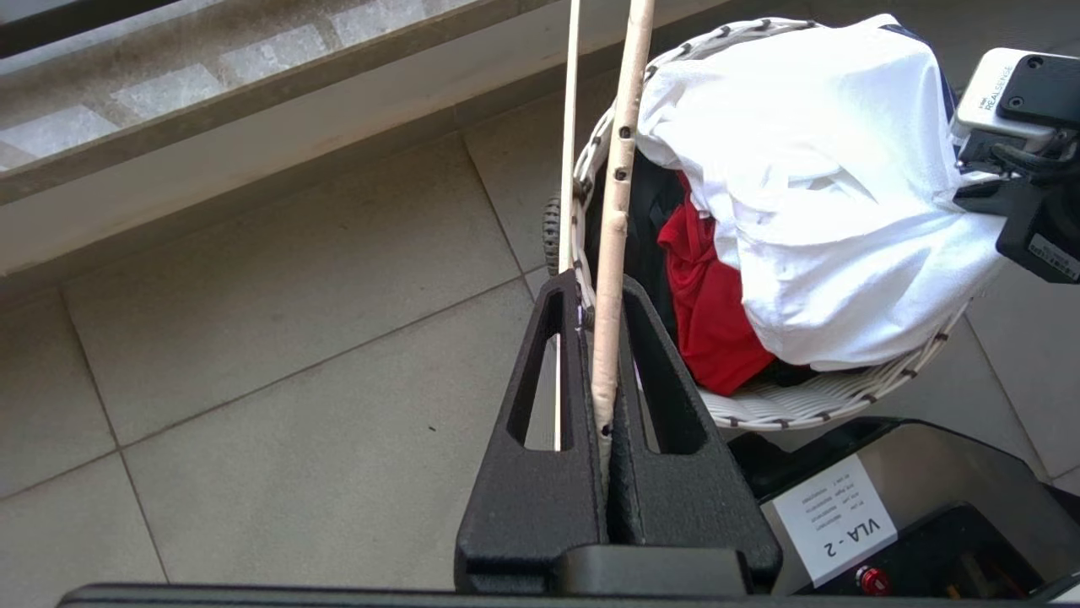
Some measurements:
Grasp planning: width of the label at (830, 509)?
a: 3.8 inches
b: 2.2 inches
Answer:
a
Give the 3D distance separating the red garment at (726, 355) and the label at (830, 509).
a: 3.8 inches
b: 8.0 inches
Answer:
b
